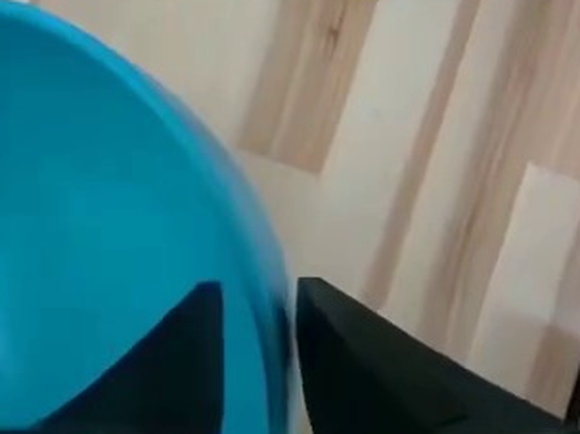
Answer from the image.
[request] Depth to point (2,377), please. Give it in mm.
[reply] 150 mm
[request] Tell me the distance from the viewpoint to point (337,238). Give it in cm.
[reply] 26.2 cm
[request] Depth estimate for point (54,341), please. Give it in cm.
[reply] 15.1 cm
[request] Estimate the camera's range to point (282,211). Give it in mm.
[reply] 255 mm
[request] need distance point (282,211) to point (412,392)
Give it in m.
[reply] 0.189 m
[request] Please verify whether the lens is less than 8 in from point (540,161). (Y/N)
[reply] N
